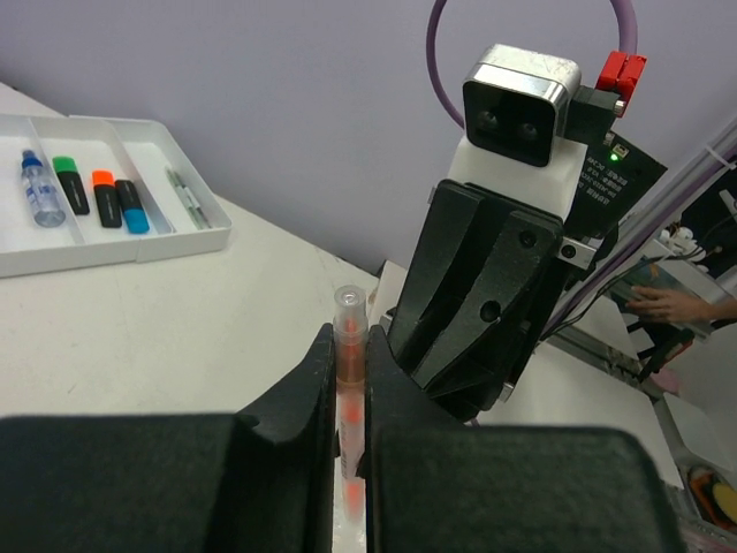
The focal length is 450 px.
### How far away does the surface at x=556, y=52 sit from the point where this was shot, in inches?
22.9

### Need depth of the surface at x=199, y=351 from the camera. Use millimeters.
525

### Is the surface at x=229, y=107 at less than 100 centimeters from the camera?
yes

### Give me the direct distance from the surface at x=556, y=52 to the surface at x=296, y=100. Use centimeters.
37.2

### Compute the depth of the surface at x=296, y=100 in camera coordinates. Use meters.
0.681

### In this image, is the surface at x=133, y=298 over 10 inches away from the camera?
yes

